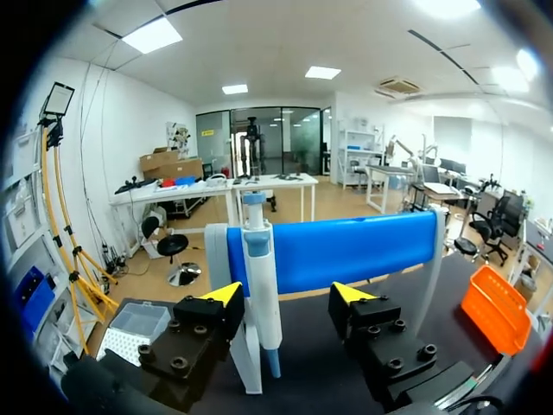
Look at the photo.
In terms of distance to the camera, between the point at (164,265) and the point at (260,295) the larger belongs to the point at (164,265).
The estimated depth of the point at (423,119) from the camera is 386 cm.
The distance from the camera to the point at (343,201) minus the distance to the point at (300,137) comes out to -194 cm.
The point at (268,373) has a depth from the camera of 23 cm.
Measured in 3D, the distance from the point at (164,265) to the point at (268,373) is 192 cm.
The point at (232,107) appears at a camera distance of 470 cm.
